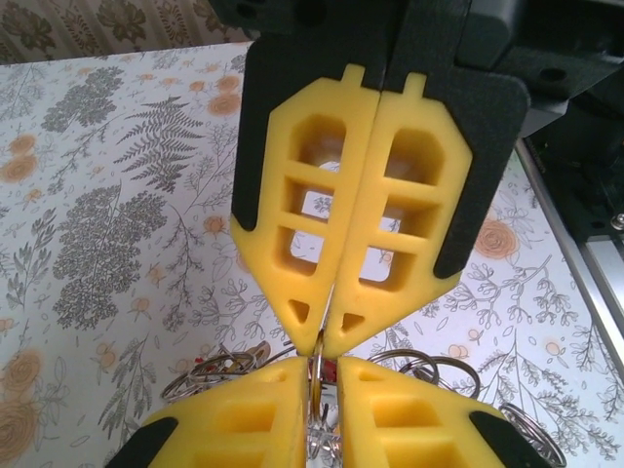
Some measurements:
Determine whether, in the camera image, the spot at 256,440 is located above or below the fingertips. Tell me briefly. The spot at 256,440 appears below the fingertips in the camera image.
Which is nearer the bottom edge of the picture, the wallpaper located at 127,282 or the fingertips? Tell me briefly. The fingertips are closer to the bottom edge than the wallpaper located at 127,282.
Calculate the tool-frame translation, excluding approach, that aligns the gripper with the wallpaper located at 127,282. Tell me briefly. It's 0.166 m left and 0.108 m down.
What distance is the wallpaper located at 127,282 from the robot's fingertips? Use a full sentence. The gap between the jaw tips and the wallpaper located at 127,282 is about 0.286 m.
